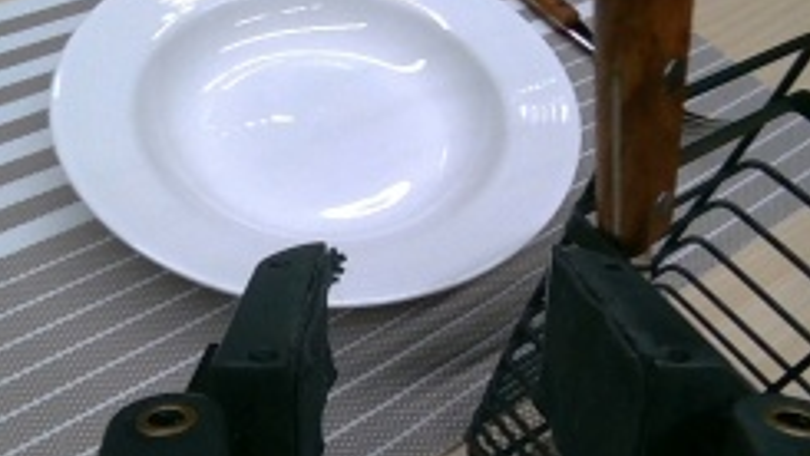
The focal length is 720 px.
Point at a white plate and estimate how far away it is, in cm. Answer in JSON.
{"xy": [319, 107], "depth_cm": 32.1}
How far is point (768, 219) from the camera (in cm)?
32.2
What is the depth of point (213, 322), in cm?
26.3
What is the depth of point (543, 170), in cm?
27.9
